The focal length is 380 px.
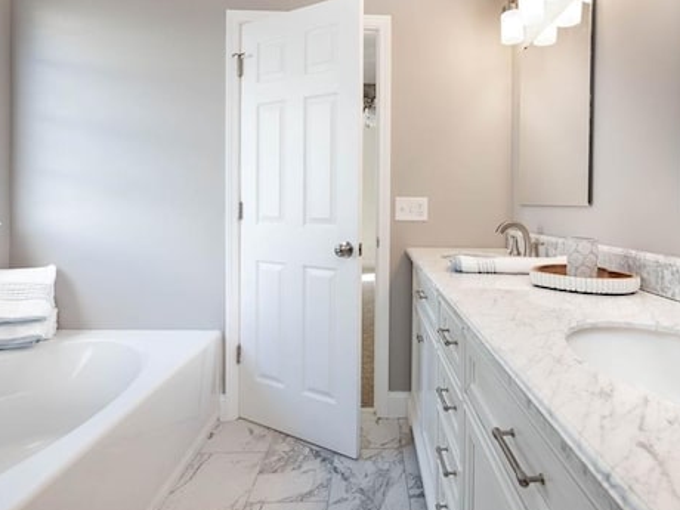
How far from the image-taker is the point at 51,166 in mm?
2153

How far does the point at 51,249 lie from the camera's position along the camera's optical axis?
2.19 m

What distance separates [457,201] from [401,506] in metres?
1.38

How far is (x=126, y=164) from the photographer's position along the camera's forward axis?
2117 millimetres

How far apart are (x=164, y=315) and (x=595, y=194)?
2.10 m

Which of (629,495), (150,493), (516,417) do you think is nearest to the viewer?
(629,495)

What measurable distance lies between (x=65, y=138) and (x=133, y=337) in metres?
1.08

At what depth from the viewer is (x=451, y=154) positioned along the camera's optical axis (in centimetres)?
196

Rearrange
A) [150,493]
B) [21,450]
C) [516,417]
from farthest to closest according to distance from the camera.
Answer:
[21,450] → [150,493] → [516,417]

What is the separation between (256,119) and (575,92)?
4.73 ft

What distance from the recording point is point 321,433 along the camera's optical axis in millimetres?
1828

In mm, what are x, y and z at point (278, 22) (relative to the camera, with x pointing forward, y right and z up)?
(1822, -284, 1118)

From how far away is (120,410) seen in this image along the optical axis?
140 cm

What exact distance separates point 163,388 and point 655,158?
1.86 meters

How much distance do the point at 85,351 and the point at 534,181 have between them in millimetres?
2281

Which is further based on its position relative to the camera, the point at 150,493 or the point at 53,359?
the point at 53,359

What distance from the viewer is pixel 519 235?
172 cm

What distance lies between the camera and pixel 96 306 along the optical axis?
221 centimetres

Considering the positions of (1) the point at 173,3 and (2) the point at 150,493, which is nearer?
(2) the point at 150,493

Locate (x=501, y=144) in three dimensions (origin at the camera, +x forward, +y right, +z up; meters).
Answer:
(1.92, 0.87, 0.60)

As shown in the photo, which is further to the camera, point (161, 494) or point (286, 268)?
point (286, 268)

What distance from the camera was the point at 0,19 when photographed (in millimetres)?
2068

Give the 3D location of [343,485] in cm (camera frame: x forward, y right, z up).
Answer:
(157, 3, -90)
